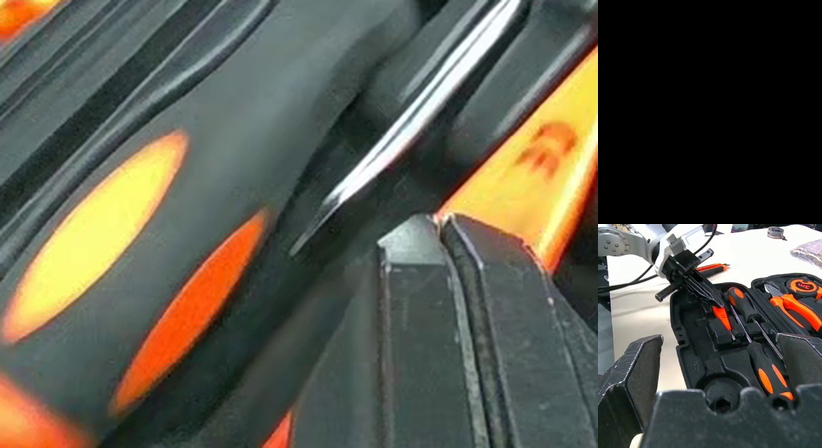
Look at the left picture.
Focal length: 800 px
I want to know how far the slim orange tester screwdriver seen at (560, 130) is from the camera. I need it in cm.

It's 10.7 centimetres away.

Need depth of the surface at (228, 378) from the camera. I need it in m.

Looks like 0.109 metres.

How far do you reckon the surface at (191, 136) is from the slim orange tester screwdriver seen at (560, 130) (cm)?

approx 5.0 centimetres

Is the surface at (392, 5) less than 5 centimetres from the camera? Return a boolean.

false

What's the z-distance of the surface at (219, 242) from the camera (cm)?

It's roughly 10.7 centimetres from the lens.

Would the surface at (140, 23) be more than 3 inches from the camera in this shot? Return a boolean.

true

